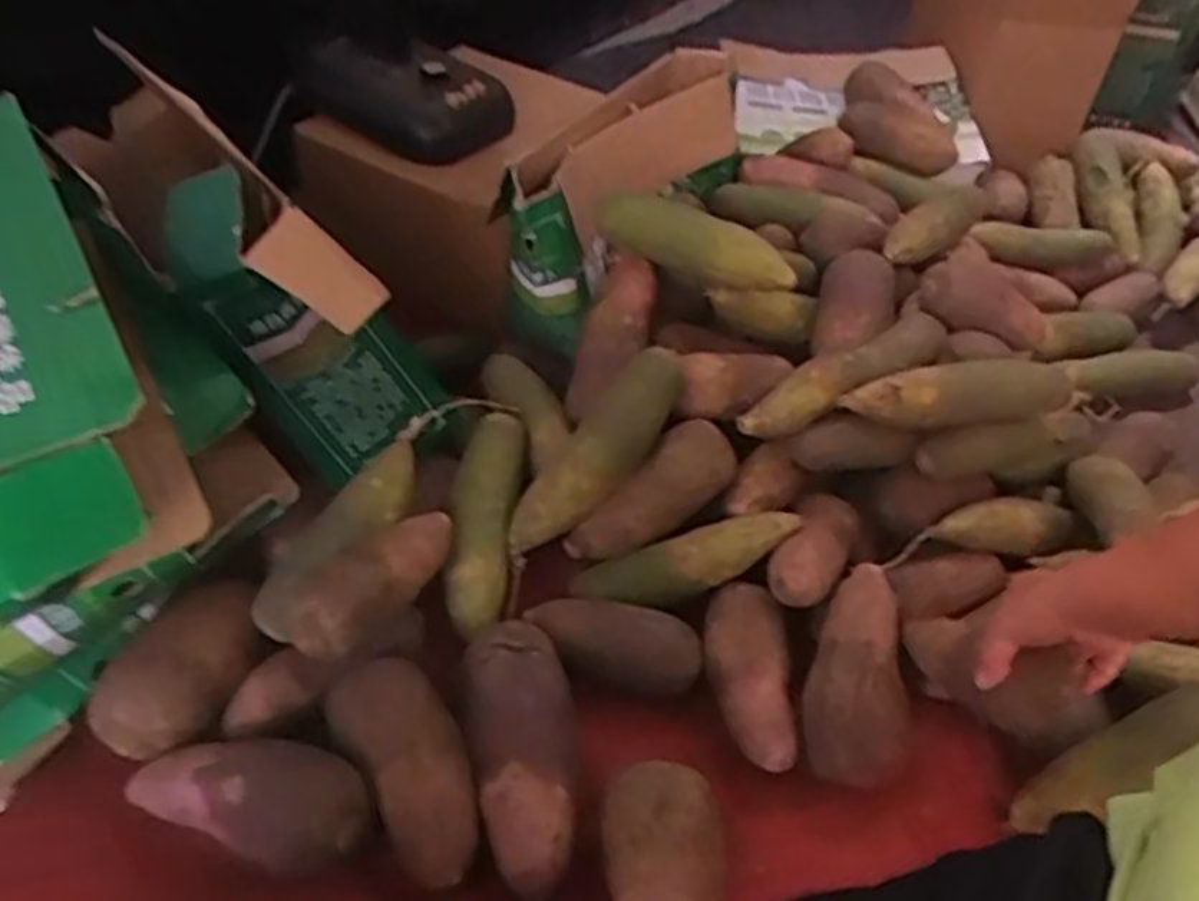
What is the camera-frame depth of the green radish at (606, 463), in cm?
81.7
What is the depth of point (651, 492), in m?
0.809
